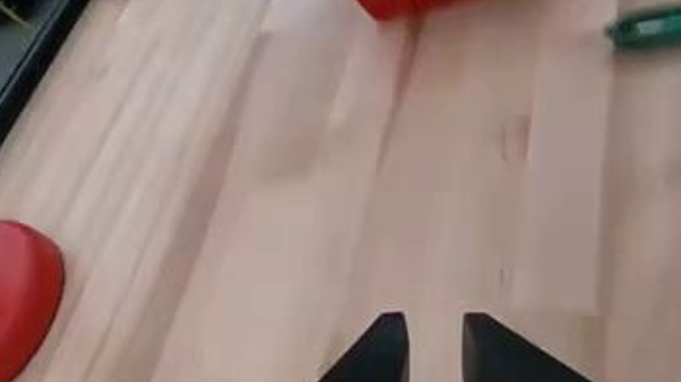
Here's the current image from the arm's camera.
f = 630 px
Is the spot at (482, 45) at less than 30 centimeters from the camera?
no

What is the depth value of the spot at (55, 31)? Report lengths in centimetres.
66.8 centimeters

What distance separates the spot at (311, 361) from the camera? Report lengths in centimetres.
33.3 centimeters

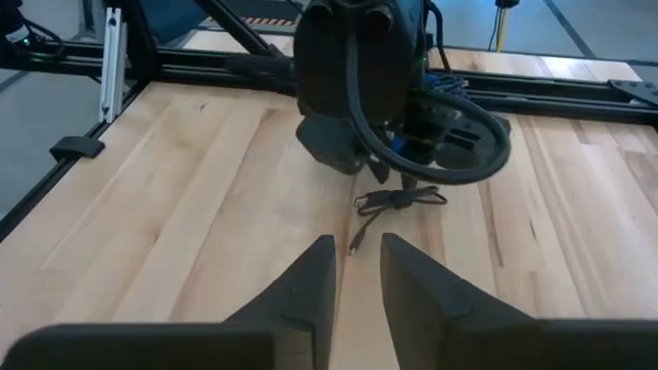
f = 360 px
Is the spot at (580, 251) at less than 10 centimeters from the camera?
no

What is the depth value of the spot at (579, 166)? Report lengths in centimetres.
42.6 centimeters

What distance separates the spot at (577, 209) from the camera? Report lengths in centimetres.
37.9 centimeters

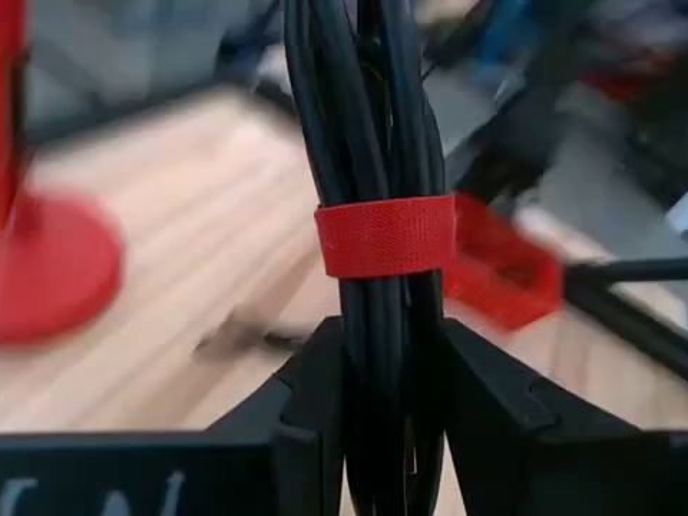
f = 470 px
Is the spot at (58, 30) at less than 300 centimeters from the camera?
yes

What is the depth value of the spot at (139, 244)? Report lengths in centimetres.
41.2 centimeters

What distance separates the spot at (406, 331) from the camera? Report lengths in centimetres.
8.8 centimeters

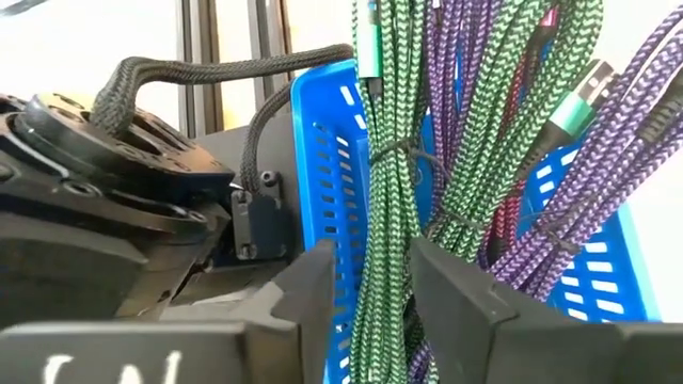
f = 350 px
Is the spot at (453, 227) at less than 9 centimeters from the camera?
no

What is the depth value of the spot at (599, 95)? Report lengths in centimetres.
11.0 centimeters

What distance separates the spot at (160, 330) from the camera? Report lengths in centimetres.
3.5 centimeters

